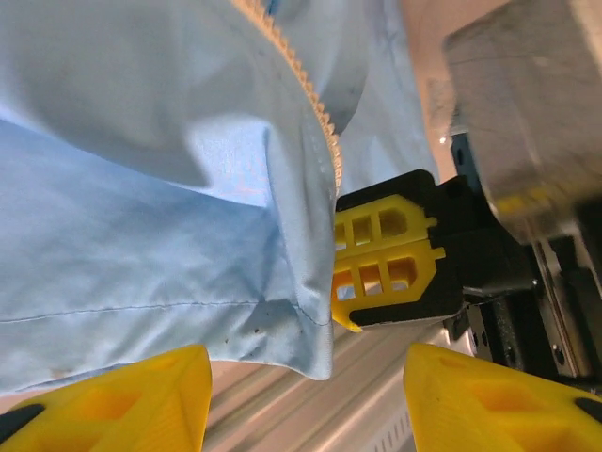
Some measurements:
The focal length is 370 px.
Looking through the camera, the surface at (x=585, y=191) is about sixty-one millimetres away.
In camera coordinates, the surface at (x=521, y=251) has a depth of one hundred twelve millimetres.
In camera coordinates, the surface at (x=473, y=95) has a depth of seventy-one millimetres.
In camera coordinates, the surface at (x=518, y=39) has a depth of sixty-eight millimetres.
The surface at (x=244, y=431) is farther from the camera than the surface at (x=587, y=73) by one hundred eighty-one millimetres.
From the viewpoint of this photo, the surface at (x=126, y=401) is seventy-three millimetres away.
